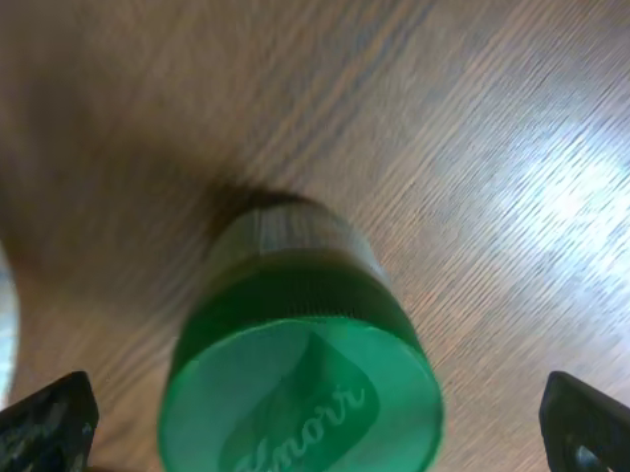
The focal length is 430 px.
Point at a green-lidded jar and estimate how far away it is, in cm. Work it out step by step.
Pixel: (304, 391)
Endpoints: (179, 339), (417, 339)
Size in the image = 417 - 179 = 238 px
True size: about 5.3 cm
Depth = focal length * true size / size in the image = 430 * 5.3 / 238 = 9.6 cm
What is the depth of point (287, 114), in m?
0.152
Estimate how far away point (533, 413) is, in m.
0.217
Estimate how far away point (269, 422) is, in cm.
9.5
